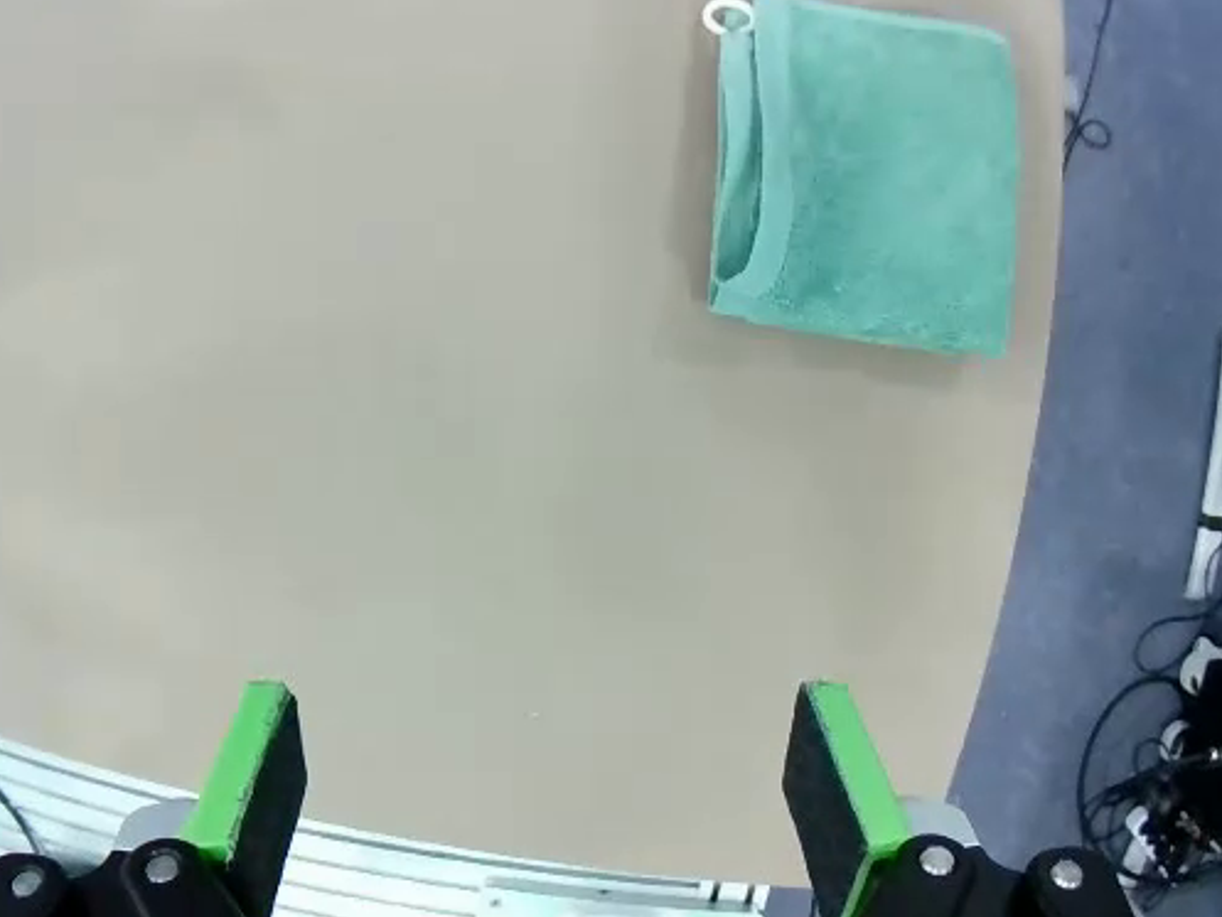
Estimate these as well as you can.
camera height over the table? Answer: Roughly 19.3 inches
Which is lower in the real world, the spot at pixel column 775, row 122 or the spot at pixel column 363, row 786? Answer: The spot at pixel column 363, row 786
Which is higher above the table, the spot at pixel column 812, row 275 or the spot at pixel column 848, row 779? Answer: The spot at pixel column 848, row 779
